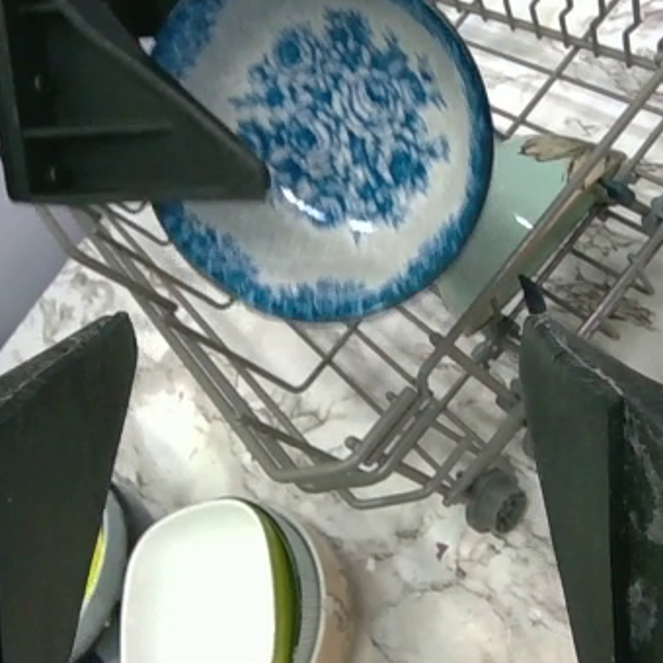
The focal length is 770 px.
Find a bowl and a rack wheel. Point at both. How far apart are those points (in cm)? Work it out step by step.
Bowl: pixel (318, 57), depth ≈ 25.3 cm
Rack wheel: pixel (496, 506), depth ≈ 39.1 cm
Difference in the image plane ≈ 21.5 cm
Depth difference = 39.1 - 25.3 = 13.8 cm
Distance = √(difference in the image plane² + depth difference²) = √(21.5² + 13.8²) = 25.5 cm
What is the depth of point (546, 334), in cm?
12.9
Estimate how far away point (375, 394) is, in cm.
50.0
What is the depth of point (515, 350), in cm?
42.9
